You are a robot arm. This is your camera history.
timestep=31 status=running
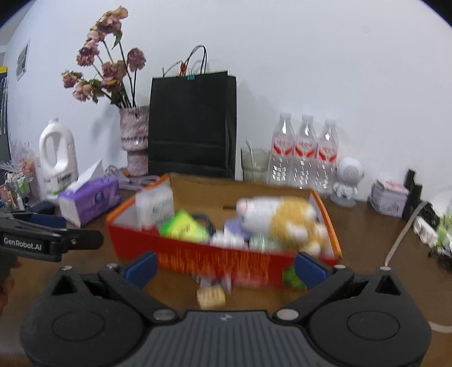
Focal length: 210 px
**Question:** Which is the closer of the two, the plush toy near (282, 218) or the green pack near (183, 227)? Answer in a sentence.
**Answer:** From the camera's viewpoint, the closer of the plush toy near (282, 218) and the green pack near (183, 227) is the plush toy.

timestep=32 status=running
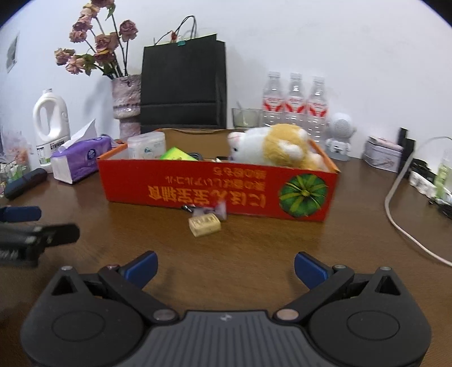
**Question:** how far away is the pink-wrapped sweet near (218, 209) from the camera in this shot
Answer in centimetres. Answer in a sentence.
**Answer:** In camera coordinates, the pink-wrapped sweet near (218, 209) has a depth of 25.8 cm.

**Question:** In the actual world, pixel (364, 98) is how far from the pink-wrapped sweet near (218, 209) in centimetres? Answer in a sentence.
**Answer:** Measured point to point, pixel (364, 98) and the pink-wrapped sweet near (218, 209) are 57.5 cm apart.

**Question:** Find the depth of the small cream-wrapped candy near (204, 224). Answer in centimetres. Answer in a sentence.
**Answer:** The depth at the small cream-wrapped candy near (204, 224) is 23.4 cm.

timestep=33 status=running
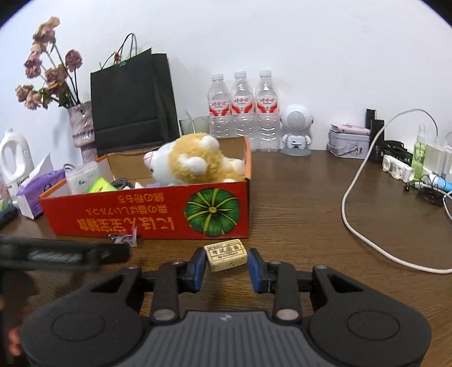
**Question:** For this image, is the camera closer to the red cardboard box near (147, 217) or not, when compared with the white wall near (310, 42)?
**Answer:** yes

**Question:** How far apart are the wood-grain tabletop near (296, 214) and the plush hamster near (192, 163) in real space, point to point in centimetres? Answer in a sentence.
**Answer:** From the wood-grain tabletop near (296, 214) to the plush hamster near (192, 163) it is 15.2 cm.

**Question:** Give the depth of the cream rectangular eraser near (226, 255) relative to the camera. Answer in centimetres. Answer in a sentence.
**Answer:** From the viewpoint of this photo, the cream rectangular eraser near (226, 255) is 13.5 cm away.

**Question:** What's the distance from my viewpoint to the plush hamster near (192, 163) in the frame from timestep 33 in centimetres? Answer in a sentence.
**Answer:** The estimated depth of the plush hamster near (192, 163) in the frame from timestep 33 from the camera is 21.5 cm.

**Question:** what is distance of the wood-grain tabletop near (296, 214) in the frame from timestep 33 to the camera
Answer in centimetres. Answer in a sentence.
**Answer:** The distance from the camera to the wood-grain tabletop near (296, 214) in the frame from timestep 33 comes out to 27.0 cm.

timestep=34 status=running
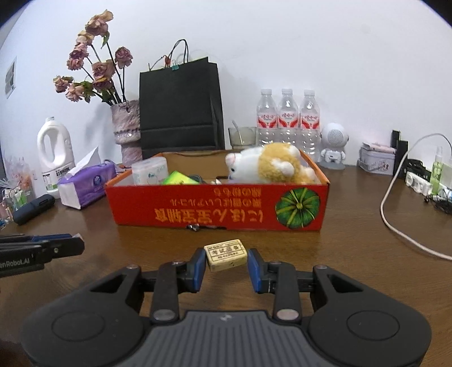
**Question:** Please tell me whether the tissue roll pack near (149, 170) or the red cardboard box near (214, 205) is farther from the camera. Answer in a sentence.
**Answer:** Given the tissue roll pack near (149, 170) and the red cardboard box near (214, 205), the farther one from the lens is the tissue roll pack.

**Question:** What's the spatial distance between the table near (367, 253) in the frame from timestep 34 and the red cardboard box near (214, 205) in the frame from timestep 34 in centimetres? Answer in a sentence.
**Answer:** From the table near (367, 253) in the frame from timestep 34 to the red cardboard box near (214, 205) in the frame from timestep 34 it is 21.1 cm.

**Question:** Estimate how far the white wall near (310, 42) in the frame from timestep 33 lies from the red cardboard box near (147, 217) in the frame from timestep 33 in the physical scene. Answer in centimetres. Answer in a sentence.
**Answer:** distance from the red cardboard box near (147, 217) in the frame from timestep 33 to the white wall near (310, 42) in the frame from timestep 33 is roughly 58.9 cm

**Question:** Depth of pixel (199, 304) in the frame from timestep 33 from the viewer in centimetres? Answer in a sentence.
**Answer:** The estimated depth of pixel (199, 304) in the frame from timestep 33 from the camera is 16.2 cm.

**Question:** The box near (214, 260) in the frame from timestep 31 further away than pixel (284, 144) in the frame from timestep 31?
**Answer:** no

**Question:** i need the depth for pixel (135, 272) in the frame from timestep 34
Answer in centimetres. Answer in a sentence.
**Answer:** From where the picture was taken, pixel (135, 272) in the frame from timestep 34 is about 8.1 cm away.

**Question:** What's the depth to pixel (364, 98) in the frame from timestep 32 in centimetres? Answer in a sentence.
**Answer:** The distance from the camera to pixel (364, 98) in the frame from timestep 32 comes out to 47.4 cm.

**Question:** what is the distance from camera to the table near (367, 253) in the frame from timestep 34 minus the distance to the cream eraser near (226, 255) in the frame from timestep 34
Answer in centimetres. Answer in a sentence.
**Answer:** Seen from the camera, the table near (367, 253) in the frame from timestep 34 lies further off than the cream eraser near (226, 255) in the frame from timestep 34 by about 8.3 cm.

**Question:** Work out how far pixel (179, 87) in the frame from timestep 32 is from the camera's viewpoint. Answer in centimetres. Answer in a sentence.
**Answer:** Pixel (179, 87) in the frame from timestep 32 lies at roughly 51.7 cm from the camera.

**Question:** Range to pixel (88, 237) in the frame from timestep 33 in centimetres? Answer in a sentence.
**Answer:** The z-distance from the camera to pixel (88, 237) in the frame from timestep 33 is 25.6 cm.

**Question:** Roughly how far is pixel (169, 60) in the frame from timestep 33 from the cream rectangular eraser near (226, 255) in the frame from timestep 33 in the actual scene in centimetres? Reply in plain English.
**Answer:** Straight-line distance, pixel (169, 60) in the frame from timestep 33 to the cream rectangular eraser near (226, 255) in the frame from timestep 33: 62.5 cm.

